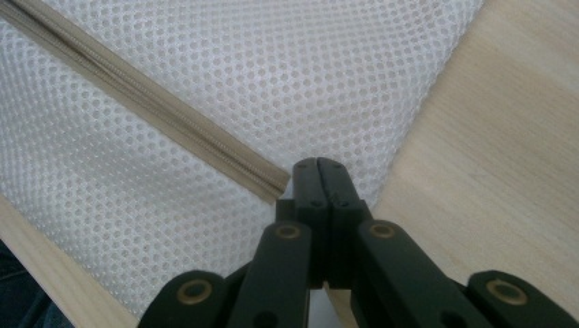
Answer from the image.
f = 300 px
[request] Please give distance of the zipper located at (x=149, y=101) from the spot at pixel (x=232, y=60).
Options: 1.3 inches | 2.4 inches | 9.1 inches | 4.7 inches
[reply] 1.3 inches
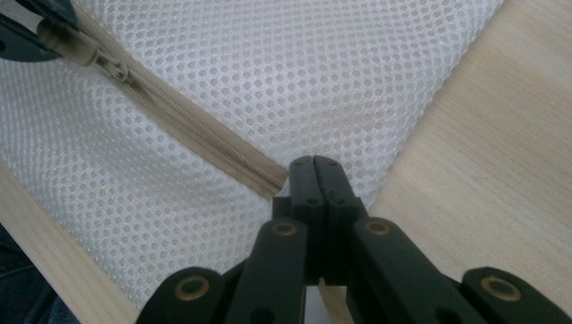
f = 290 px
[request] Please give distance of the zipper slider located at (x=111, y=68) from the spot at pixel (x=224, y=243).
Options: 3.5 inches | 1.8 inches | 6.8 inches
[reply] 3.5 inches
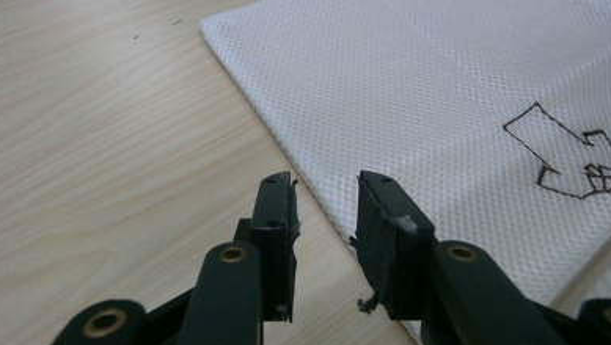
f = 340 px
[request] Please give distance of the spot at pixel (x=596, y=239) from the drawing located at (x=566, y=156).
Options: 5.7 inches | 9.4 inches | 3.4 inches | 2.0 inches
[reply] 2.0 inches
